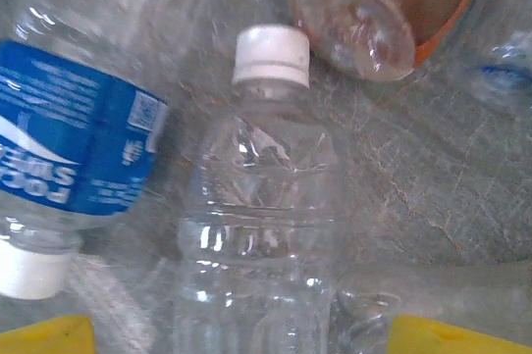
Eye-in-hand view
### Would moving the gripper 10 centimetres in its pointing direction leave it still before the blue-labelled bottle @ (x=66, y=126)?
No

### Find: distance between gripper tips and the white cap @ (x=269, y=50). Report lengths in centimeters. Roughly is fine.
10 centimetres

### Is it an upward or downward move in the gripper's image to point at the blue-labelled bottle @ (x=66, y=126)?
Up

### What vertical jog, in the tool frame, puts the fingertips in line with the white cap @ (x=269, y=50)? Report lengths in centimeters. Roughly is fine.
Up 6 centimetres

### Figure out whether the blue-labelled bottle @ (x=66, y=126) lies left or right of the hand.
Left

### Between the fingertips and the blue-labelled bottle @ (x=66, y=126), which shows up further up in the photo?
The blue-labelled bottle @ (x=66, y=126)

